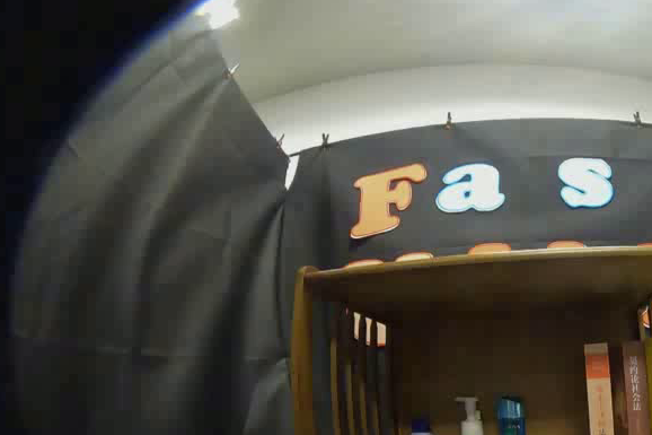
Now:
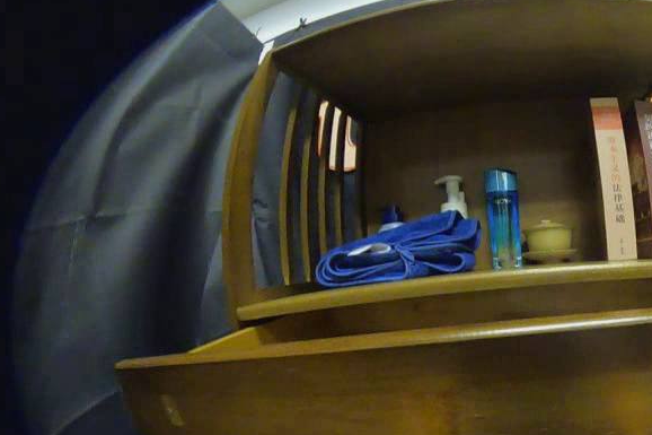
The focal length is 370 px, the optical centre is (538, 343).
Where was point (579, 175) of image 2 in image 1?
[575, 395]
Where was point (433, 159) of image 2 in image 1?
[452, 366]
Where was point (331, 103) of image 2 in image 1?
[362, 315]
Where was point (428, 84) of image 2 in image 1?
[448, 307]
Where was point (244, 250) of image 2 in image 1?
out of view
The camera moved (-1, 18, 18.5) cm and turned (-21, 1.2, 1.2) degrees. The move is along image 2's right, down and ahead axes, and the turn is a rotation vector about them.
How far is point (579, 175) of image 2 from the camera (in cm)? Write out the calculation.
In image 1: (575, 395)
Lens distortion: too large to triangulate
Estimated depth: about 61.4 cm
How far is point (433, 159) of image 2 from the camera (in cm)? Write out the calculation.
In image 1: (452, 366)
Lens distortion: too large to triangulate
Estimated depth: about 59.6 cm
